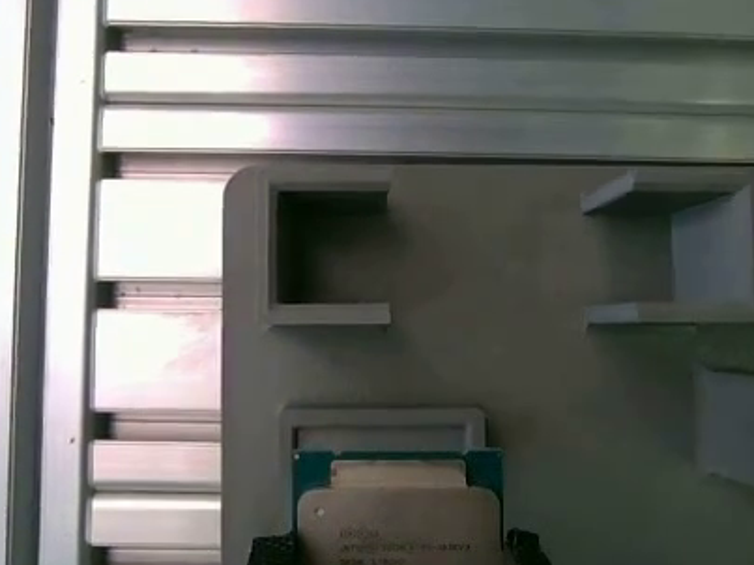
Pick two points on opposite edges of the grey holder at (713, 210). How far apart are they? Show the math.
Physical size ≈ 3.8 cm
Edges: (672, 168), (674, 322)
Size in pixels = sqrt((674 - 672)^2 + (322 - 168)^2) = 154 px
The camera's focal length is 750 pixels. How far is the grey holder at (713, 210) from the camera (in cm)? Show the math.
Depth = focal length * physical size / size in pixels = 750 * 3.8 / 154 = 18.5 cm
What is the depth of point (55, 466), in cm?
22.3
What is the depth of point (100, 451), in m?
0.224
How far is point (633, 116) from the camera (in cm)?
23.2
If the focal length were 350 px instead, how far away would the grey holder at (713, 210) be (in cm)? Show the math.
Depth = focal length * physical size / size in pixels = 350 * 3.8 / 154 = 8.6 cm
